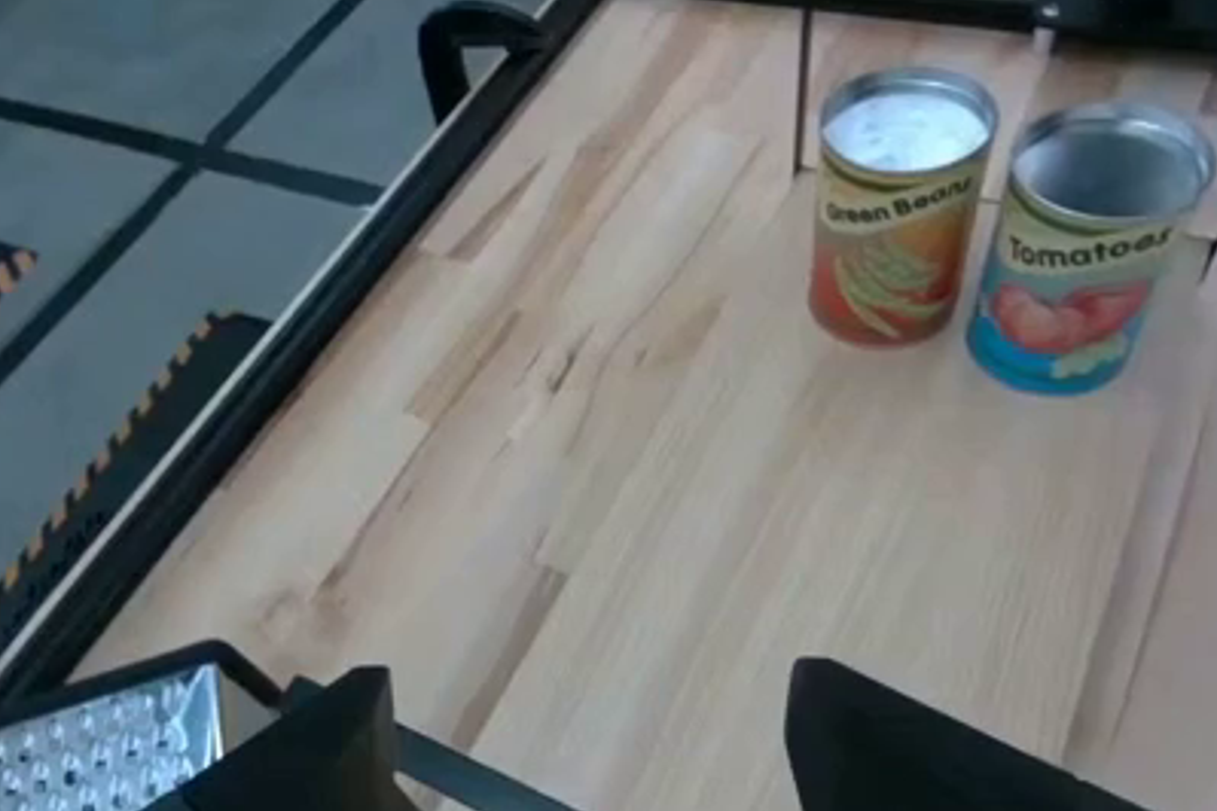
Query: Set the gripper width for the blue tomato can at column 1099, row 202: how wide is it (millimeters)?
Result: 63
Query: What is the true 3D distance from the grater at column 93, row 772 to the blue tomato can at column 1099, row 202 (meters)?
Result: 0.440
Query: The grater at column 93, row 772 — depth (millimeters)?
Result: 393
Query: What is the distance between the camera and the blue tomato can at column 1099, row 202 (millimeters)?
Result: 358
